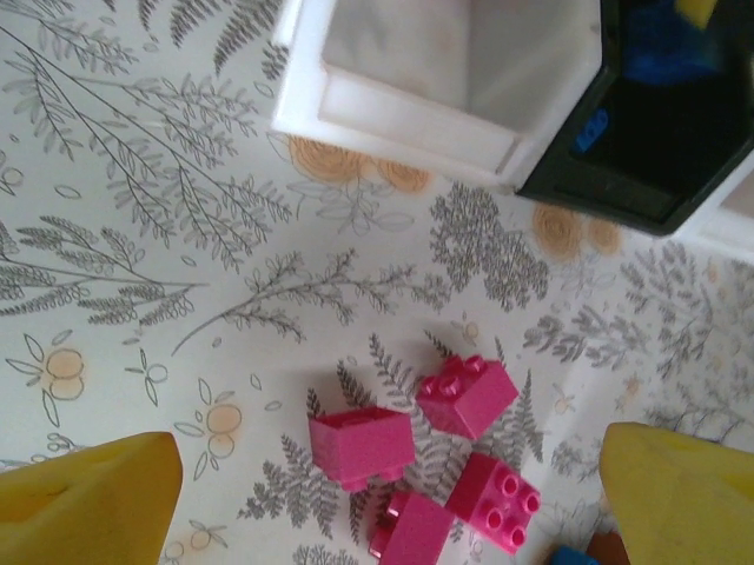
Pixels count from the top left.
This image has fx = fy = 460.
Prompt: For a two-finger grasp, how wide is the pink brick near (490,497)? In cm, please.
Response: 3.7

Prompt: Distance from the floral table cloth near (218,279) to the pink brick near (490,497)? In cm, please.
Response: 15.2

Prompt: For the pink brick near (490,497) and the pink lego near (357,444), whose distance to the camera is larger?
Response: pink brick

